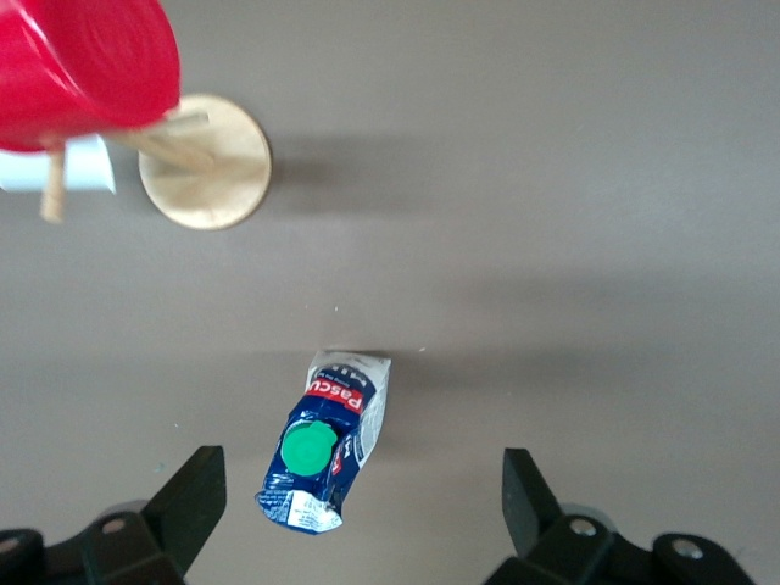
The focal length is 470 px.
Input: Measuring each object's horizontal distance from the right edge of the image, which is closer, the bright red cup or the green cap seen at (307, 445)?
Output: the green cap
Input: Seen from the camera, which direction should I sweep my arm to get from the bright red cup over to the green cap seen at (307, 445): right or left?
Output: right
